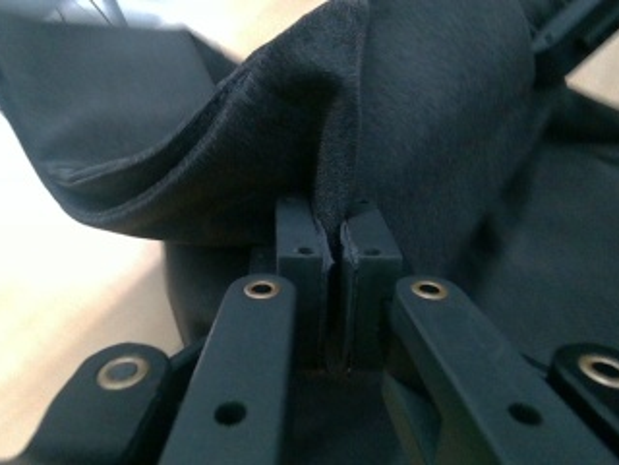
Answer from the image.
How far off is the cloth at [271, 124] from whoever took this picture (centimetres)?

10.8

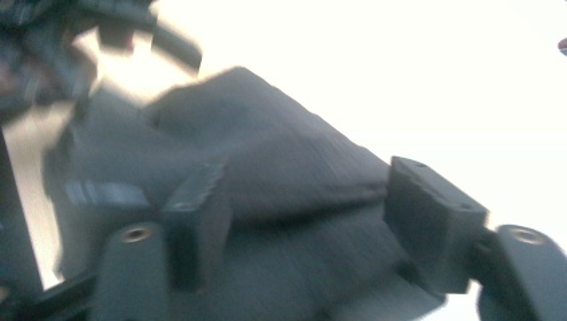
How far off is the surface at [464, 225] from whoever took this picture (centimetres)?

7.1

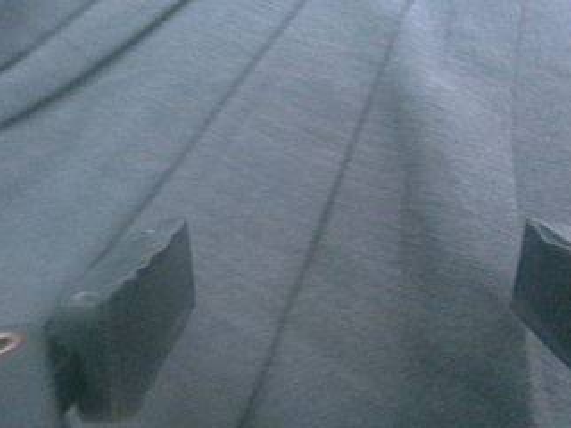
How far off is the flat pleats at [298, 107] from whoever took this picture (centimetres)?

17.4

